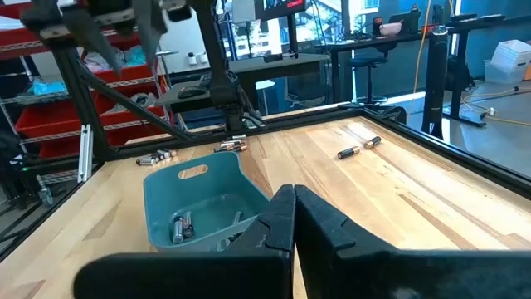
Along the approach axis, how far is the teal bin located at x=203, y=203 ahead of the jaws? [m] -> about 0.279 m
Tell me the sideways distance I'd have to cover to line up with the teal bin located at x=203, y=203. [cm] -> left 11.7 cm
